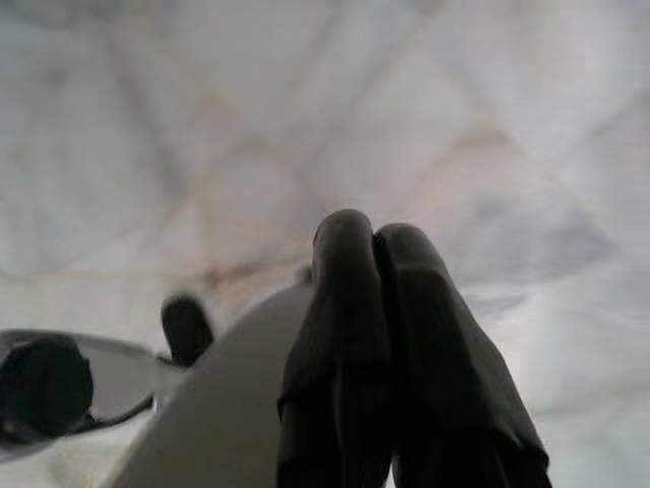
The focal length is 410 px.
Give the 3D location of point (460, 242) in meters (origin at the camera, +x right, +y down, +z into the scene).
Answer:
(0.195, 0.001, 0.580)

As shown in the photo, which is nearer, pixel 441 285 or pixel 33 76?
pixel 441 285

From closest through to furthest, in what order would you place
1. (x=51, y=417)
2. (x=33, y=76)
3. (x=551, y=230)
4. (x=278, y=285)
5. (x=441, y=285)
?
(x=441, y=285) < (x=51, y=417) < (x=551, y=230) < (x=278, y=285) < (x=33, y=76)

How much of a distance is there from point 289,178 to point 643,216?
48.2 centimetres

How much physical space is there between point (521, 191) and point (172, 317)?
0.567 m

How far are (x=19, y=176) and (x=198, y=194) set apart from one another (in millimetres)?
439

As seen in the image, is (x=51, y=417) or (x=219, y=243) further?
(x=219, y=243)

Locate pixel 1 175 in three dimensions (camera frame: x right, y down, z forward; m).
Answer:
(-0.652, -0.135, 0.824)

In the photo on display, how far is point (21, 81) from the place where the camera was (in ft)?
2.715

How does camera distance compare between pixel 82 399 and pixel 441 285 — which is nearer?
pixel 441 285

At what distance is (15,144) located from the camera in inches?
32.48

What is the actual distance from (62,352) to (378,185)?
0.429 metres

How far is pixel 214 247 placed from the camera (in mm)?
659

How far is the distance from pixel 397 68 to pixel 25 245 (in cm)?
76.5

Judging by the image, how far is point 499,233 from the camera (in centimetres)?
56.8

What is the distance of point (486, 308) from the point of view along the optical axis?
0.582m

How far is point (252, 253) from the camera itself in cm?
64.6

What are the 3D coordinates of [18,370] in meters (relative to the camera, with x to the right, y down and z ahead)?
(-0.234, 0.099, 0.313)

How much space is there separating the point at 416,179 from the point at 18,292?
77.9cm

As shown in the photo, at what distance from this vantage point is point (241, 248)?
0.650 meters

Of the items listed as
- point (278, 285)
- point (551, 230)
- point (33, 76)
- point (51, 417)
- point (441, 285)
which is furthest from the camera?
point (33, 76)

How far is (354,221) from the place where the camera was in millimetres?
87

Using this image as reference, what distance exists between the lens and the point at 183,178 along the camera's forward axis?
2.199 ft
